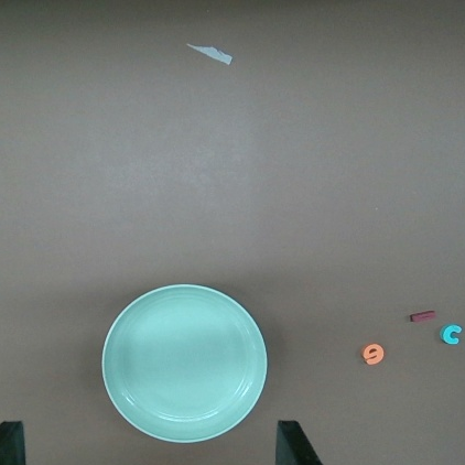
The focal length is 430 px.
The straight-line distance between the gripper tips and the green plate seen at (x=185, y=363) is 15 inches.
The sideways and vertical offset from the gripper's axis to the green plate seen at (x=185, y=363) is 1 inch right and 3 inches down.
